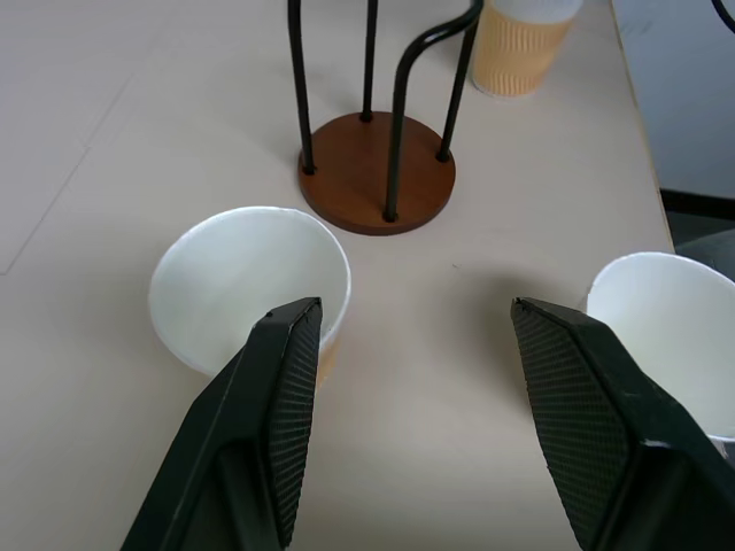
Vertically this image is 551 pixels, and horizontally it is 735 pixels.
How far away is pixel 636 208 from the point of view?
304 mm

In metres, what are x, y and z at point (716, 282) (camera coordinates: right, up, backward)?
(0.144, -0.002, -0.185)

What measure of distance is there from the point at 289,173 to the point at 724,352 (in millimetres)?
254

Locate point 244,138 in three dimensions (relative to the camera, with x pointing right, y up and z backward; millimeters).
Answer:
(-88, 99, -318)

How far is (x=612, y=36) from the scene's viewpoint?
392 millimetres

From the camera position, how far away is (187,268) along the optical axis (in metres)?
0.181

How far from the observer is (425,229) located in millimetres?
287

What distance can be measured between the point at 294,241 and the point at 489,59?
230 millimetres

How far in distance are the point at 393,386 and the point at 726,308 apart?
0.152 m

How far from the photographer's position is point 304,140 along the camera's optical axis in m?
0.270

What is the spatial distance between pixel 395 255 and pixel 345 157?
0.077m

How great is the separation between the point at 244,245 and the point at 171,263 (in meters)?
0.032

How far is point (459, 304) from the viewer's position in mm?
262

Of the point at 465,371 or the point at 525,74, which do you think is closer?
the point at 465,371

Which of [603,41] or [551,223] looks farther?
[603,41]

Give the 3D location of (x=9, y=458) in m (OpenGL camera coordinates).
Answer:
(-0.174, -0.088, -0.216)

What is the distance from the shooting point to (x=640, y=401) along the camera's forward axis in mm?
63

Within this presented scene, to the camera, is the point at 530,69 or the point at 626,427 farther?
the point at 530,69

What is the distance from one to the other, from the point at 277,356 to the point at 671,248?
12.05 inches

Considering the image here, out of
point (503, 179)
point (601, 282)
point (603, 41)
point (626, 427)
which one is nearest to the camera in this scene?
point (626, 427)

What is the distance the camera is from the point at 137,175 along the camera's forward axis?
30.1 centimetres

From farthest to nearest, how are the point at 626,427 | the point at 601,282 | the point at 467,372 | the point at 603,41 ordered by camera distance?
1. the point at 603,41
2. the point at 467,372
3. the point at 601,282
4. the point at 626,427

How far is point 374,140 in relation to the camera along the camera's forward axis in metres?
0.309
